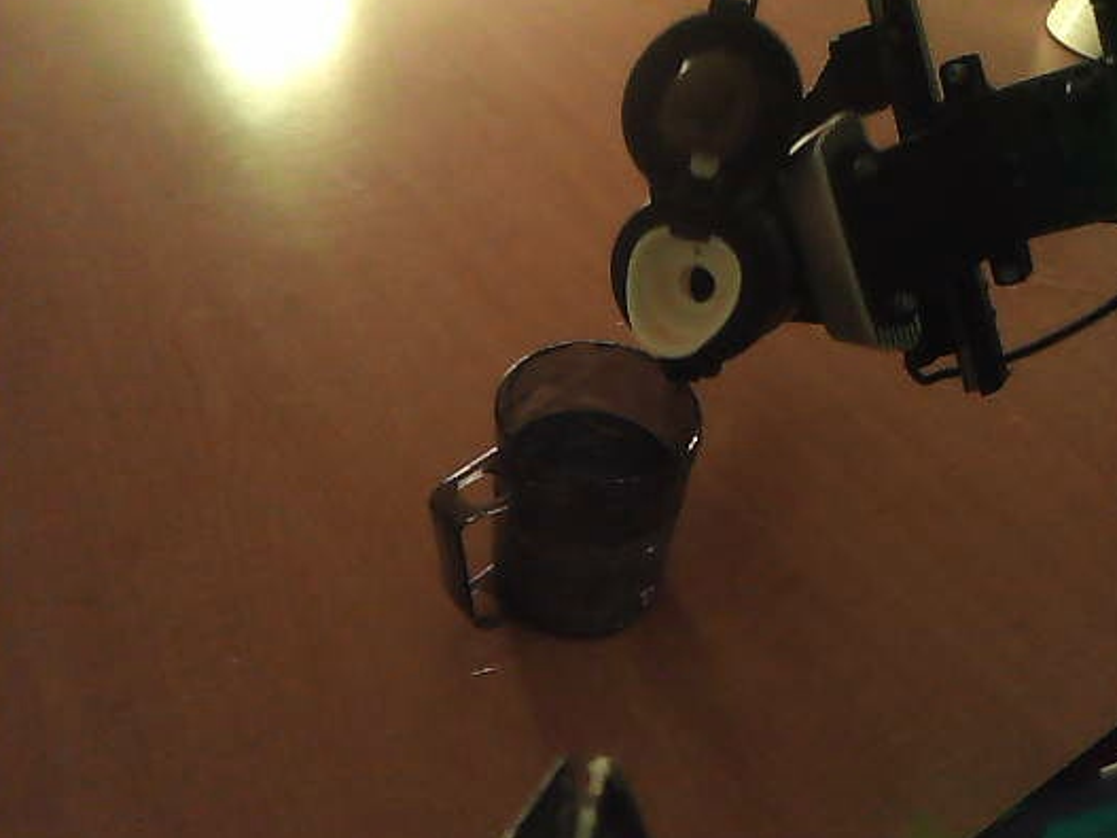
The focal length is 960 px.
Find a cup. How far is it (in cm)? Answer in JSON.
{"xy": [607, 518], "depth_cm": 34.9}
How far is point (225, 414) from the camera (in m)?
0.466
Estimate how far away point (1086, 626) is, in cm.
44.8
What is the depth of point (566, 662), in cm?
39.5
